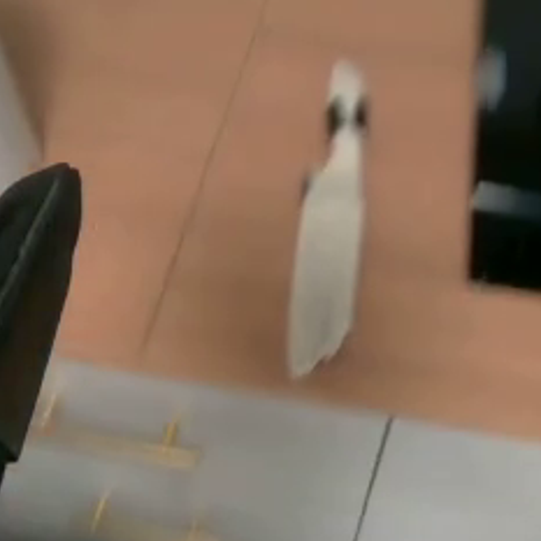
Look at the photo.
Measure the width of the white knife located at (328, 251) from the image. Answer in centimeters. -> 4.2 cm
